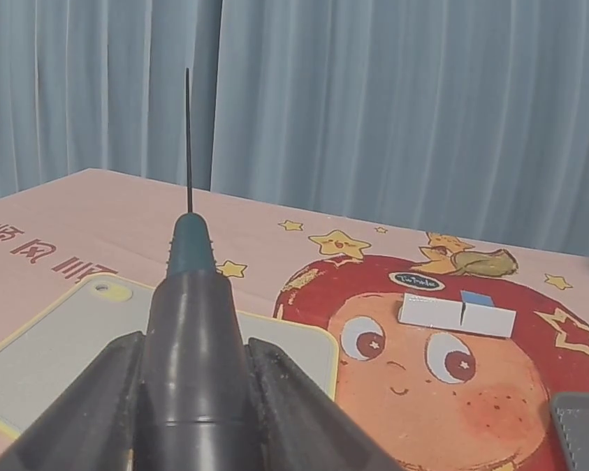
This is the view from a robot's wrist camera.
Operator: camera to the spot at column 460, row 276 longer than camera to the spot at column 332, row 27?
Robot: No
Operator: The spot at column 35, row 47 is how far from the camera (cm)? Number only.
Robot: 113.9
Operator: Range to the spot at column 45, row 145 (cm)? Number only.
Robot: 131.3
